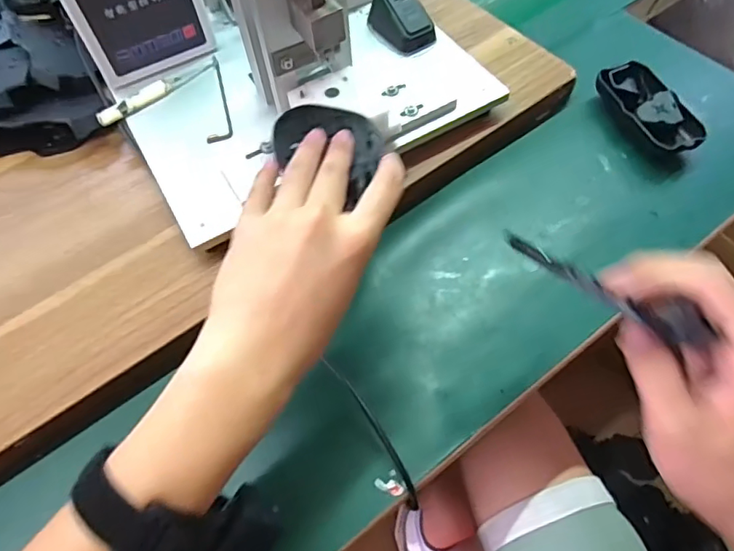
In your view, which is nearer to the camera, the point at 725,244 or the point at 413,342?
the point at 413,342

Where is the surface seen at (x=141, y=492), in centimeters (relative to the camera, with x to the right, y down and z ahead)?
(-10.4, 10.0, 24.8)

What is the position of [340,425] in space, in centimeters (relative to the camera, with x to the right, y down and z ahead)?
(-1.9, 10.8, 38.9)

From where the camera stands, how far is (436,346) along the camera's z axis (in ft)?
1.34

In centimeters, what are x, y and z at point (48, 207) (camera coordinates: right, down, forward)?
(-27.7, -5.9, 46.1)

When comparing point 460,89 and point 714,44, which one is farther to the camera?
point 714,44

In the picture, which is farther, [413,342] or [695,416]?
[413,342]

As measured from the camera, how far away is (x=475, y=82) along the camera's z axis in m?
0.47

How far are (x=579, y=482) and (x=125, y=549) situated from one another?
40.8 cm

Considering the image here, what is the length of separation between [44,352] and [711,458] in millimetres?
416

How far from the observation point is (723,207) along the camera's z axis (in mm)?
474

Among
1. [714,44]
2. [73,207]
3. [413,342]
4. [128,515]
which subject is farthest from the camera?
[714,44]

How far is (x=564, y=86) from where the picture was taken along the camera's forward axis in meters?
0.50

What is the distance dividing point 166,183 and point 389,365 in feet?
0.77

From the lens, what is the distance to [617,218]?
46.0 cm

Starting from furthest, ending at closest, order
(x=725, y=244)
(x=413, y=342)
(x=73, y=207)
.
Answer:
(x=725, y=244), (x=73, y=207), (x=413, y=342)

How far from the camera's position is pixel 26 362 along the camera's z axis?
0.38 m

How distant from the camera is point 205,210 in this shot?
1.369ft

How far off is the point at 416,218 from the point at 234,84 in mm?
209

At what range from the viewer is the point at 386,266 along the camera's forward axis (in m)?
0.44

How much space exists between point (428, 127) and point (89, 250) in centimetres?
30.1

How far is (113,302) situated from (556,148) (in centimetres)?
40.9

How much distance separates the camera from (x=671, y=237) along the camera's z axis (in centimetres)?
46.1
